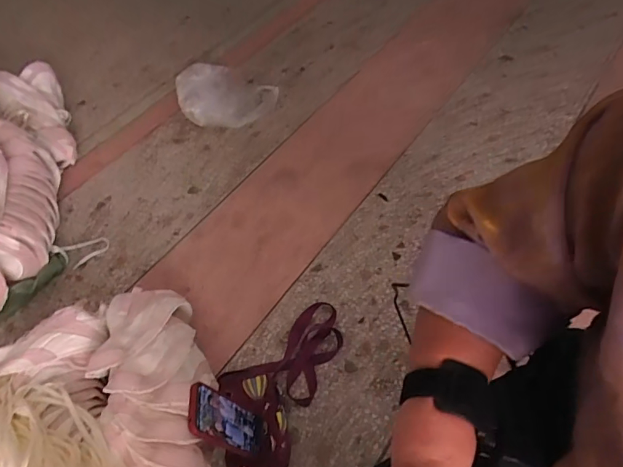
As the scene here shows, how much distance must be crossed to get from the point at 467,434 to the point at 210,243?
0.810m

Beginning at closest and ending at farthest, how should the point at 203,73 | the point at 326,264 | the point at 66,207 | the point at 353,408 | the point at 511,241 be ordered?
the point at 511,241
the point at 353,408
the point at 326,264
the point at 66,207
the point at 203,73

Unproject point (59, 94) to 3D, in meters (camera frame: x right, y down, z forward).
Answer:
(-0.707, -0.388, 1.239)

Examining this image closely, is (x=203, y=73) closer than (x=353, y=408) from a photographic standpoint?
No

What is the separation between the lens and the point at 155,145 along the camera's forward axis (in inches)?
49.79

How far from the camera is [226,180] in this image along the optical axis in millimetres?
1175

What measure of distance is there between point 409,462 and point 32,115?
1237 mm

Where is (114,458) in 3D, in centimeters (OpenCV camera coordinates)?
(-27.9, 31.9, 59.3)

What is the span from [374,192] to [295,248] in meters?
0.249

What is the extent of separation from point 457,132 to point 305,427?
0.881 meters

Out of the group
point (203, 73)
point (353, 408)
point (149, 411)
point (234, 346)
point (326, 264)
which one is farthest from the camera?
point (203, 73)

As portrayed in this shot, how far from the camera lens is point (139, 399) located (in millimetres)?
625

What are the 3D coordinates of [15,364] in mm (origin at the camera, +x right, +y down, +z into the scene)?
(-468, 206, 660)

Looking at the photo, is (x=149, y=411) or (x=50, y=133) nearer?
(x=149, y=411)

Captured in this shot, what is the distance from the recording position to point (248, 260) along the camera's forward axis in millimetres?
1006

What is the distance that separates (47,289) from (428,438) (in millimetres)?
939

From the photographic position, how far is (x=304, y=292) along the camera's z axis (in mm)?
944

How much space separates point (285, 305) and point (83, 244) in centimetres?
52.1

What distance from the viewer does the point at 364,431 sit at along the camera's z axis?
75.3 centimetres

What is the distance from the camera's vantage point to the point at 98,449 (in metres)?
0.596

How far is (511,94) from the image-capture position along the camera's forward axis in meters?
1.351

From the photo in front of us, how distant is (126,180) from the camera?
3.830ft

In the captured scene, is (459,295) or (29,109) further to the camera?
(29,109)
